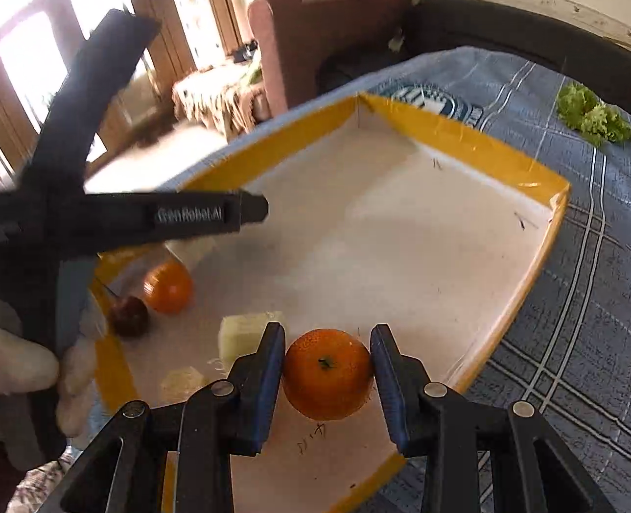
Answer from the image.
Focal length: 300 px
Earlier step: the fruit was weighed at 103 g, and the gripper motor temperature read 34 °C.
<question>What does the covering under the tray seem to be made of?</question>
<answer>It looks like a woven fabric with a plaid pattern.</answer>
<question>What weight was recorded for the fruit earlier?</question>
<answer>The fruit was recorded at 103 g.</answer>
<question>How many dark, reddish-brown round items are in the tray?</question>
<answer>There is one dark, reddish-brown round item in the tray.</answer>
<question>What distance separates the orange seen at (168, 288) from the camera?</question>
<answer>~179 mm.</answer>
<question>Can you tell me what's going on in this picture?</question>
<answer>A black gripper is positioned around a small orange citrus fruit over a shallow white tray edged with yellow tape, while a gloved hand holds another black gripping tool on the left.</answer>
